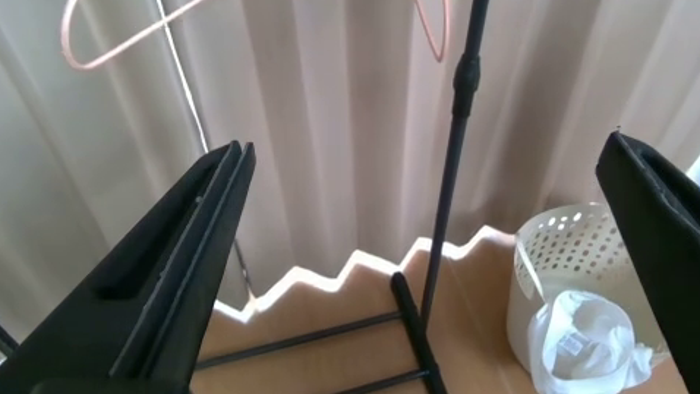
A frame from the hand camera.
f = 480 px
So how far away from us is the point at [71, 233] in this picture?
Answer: 1010 millimeters.
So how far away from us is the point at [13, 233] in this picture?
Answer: 970 millimeters.
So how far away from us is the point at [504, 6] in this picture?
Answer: 855 millimeters.
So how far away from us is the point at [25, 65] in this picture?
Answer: 734 millimeters.
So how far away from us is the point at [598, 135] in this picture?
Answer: 1191 millimeters.
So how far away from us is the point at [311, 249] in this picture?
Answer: 1243 millimeters.
